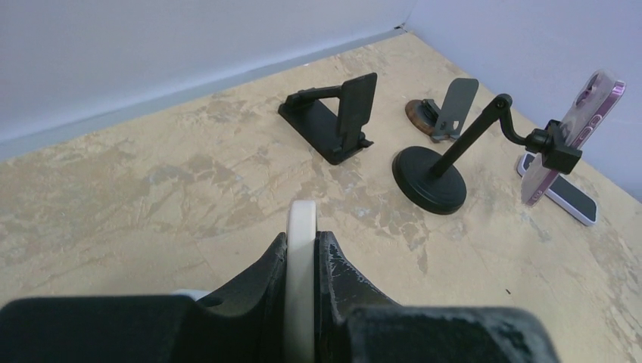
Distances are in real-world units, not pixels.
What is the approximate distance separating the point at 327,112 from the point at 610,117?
65.4 centimetres

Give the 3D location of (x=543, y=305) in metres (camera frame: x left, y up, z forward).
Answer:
(-0.268, -0.149, 0.397)

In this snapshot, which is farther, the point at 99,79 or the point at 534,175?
the point at 534,175

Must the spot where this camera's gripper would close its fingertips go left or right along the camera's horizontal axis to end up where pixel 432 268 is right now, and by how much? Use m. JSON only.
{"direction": "right", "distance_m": 0.129}

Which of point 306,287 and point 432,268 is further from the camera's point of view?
point 432,268

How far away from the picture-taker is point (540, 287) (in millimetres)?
413

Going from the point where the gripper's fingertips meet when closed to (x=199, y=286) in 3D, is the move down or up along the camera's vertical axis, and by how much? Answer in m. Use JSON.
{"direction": "down", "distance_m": 0.060}

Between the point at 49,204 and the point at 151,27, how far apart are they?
0.634ft

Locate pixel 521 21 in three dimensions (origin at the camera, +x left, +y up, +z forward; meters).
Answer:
(-0.432, 0.360, 0.710)

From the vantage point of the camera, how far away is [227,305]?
70mm

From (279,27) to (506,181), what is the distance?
438 mm

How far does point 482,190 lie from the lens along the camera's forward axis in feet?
1.64

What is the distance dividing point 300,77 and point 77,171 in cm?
32.6

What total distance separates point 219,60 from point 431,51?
549 mm

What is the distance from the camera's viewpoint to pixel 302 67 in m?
0.53

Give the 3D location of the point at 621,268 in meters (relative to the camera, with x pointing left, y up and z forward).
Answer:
(-0.464, -0.132, 0.505)

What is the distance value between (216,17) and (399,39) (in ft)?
1.63

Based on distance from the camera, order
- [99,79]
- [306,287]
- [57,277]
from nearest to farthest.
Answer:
[306,287] < [57,277] < [99,79]

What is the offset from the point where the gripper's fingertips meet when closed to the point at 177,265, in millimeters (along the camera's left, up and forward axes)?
(117, -43, 123)

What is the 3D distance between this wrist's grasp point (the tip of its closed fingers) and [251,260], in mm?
167

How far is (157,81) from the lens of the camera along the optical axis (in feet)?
1.25

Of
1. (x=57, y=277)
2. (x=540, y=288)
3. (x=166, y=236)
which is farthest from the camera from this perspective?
(x=540, y=288)

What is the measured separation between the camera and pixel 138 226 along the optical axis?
0.28 meters

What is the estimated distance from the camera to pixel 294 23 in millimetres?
502

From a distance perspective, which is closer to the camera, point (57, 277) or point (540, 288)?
point (57, 277)

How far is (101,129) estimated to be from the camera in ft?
1.07

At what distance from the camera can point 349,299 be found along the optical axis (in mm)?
78
